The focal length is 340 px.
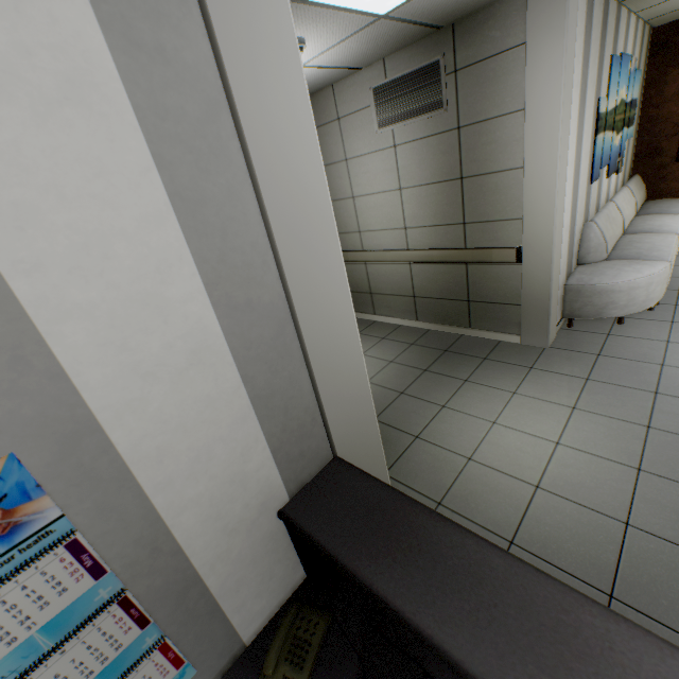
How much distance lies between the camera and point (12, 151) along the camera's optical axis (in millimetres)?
679

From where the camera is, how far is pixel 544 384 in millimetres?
3393

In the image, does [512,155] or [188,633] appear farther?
[512,155]

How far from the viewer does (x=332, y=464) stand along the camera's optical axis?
4.72 ft

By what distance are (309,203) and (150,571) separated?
127 centimetres

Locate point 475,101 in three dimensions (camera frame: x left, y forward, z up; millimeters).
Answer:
(-1343, 3344, 2346)

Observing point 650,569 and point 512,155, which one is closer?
point 650,569

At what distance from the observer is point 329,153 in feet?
15.8

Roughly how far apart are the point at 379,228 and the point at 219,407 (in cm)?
423

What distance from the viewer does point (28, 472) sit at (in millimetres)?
775

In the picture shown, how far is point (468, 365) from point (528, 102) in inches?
103

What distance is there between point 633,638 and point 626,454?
2281mm

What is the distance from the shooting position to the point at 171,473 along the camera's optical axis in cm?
102

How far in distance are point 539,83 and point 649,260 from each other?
259cm

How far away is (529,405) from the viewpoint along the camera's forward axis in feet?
10.4

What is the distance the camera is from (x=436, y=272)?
450 cm

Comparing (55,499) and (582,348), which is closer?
(55,499)

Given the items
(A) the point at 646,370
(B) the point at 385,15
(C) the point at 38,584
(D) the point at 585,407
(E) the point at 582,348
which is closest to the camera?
(C) the point at 38,584

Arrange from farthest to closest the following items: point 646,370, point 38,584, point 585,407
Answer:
point 646,370
point 585,407
point 38,584

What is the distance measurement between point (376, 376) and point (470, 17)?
11.9 ft

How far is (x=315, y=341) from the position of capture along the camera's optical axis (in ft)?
4.30

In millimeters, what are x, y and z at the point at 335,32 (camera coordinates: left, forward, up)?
(30, 2736, 2476)

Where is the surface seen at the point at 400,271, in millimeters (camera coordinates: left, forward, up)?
(-879, 4895, 987)
